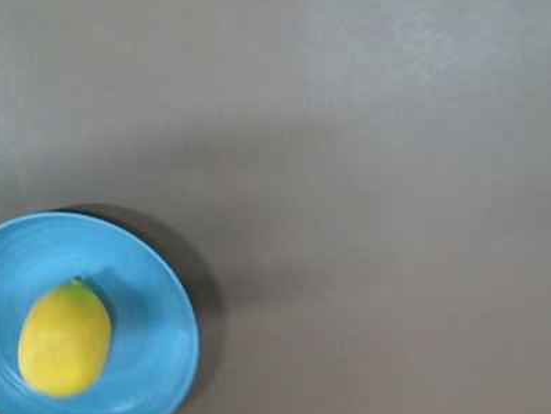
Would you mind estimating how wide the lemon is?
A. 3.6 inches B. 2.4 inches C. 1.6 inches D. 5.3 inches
B
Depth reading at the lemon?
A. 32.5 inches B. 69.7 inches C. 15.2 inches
C
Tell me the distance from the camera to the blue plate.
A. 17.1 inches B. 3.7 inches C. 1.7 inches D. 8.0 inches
A
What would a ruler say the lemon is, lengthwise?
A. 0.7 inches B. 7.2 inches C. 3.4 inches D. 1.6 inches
C
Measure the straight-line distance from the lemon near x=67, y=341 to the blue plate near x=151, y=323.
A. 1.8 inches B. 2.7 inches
B
